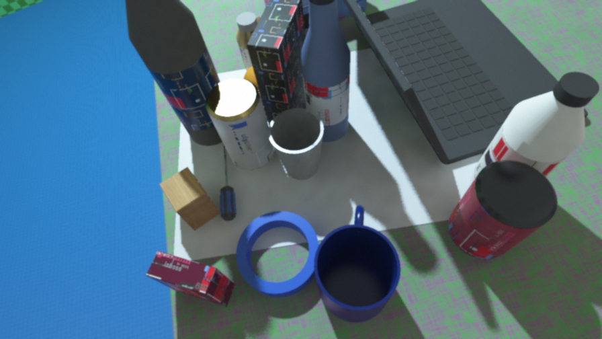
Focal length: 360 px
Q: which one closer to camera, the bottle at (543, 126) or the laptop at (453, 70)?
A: The bottle, I think.
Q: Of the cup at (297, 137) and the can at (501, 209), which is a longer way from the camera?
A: It would be the cup.
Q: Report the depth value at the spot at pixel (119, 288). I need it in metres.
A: It's about 1.349 m away.
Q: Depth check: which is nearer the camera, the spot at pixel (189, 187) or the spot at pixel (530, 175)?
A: the spot at pixel (530, 175)
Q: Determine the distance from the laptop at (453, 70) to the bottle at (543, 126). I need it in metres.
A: Around 0.250 m, point to point.
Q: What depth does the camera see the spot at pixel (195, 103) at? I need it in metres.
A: Roughly 0.461 m from the viewpoint.
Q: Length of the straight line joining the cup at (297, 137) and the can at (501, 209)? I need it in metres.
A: Looks like 0.261 m.
